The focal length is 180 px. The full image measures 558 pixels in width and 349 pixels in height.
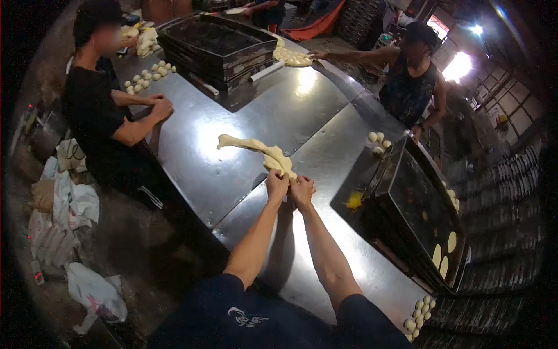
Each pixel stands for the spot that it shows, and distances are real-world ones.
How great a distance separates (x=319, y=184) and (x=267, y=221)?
0.991ft

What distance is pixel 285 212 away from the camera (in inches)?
24.49

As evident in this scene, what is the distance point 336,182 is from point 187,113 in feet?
2.375

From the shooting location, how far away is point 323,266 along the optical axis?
1.282 ft

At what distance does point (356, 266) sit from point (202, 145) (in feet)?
2.548

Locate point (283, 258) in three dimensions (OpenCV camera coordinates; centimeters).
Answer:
(1.0, 27.3, 56.8)

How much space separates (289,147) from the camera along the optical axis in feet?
2.370

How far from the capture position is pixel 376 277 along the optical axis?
23.14 inches

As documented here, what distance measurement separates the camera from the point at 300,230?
59.8cm

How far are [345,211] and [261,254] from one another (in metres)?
0.402

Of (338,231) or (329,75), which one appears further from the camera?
(329,75)

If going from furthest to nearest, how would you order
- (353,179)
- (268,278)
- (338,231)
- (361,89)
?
(361,89) → (353,179) → (338,231) → (268,278)

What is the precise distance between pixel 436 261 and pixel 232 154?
108.3 cm

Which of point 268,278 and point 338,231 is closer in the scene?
point 268,278

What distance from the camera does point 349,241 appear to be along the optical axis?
0.626m

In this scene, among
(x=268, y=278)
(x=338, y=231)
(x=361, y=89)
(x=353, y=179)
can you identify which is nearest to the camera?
(x=268, y=278)

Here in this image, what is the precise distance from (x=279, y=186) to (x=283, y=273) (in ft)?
0.994

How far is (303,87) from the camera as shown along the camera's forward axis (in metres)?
0.879

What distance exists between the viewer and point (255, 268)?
1.236ft

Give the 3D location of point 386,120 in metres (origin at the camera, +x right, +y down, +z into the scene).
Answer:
(0.620, -0.339, 0.875)

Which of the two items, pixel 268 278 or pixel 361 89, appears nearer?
pixel 268 278

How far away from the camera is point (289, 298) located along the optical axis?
1.684 feet

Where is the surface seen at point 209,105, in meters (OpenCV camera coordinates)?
(-0.333, -0.345, 0.744)
